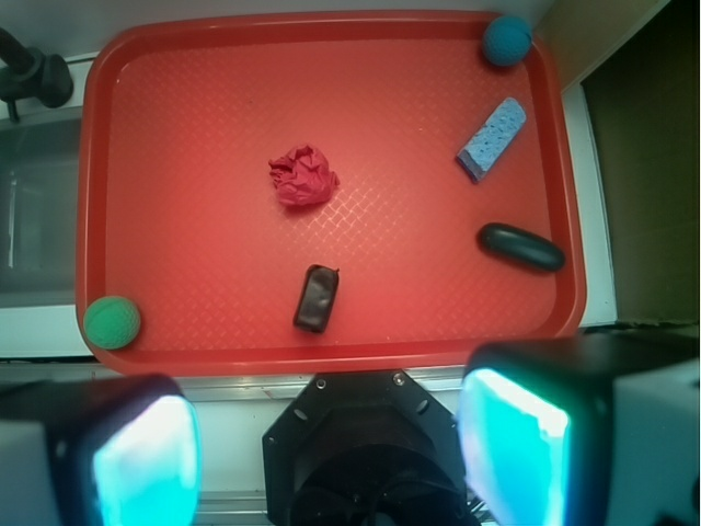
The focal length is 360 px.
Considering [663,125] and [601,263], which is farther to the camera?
[601,263]

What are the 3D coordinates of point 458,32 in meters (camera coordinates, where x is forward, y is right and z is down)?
(0.311, 0.113, -0.212)

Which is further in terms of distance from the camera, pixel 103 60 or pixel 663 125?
pixel 103 60

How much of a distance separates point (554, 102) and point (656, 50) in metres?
0.084

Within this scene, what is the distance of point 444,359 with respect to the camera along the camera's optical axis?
10.93 inches

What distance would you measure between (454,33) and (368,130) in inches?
4.84

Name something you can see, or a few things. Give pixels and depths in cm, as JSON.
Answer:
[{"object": "green ball", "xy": [112, 322], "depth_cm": 26.0}, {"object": "black box", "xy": [317, 299], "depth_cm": 25.0}, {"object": "red tray", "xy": [196, 130], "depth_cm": 30.3}]

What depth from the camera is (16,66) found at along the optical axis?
10.41 inches

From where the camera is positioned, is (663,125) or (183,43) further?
(183,43)

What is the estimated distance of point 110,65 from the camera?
29.9cm

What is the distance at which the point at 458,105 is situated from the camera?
31.0 centimetres

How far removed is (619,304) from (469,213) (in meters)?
0.157

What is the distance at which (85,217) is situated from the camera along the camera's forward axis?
0.917ft

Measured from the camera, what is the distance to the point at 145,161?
0.300 metres

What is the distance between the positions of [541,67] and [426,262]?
0.204 m

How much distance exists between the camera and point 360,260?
297 mm

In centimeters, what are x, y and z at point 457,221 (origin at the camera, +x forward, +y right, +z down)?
(30.1, 10.4, -3.9)

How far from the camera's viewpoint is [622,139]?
0.283 m
